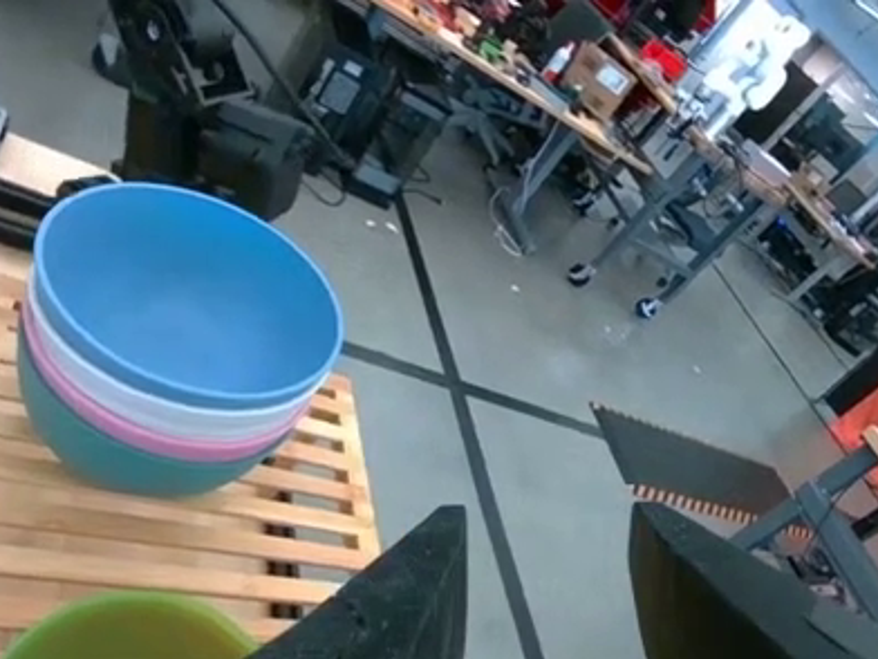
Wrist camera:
so is the white bowl at [171, 418] left of the tool tip or what
[A] No
[B] Yes
=> B
Operator check: the teal bowl at [117, 467] left or right of TCP?
[A] left
[B] right
=> A
What depth would a depth sensor at the camera report for the white bowl at [171, 418]?
[A] 26.0 inches
[B] 12.7 inches
[C] 6.2 inches
=> B
